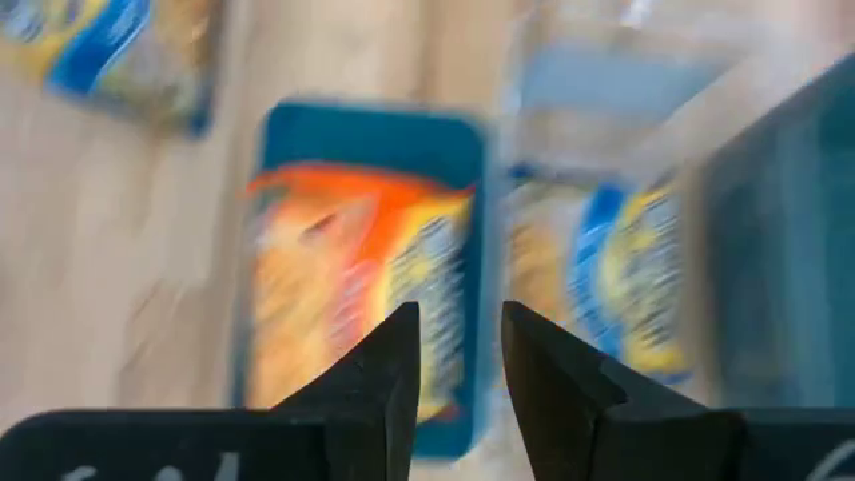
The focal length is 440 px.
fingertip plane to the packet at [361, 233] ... 11 centimeters
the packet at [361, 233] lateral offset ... left 4 centimeters
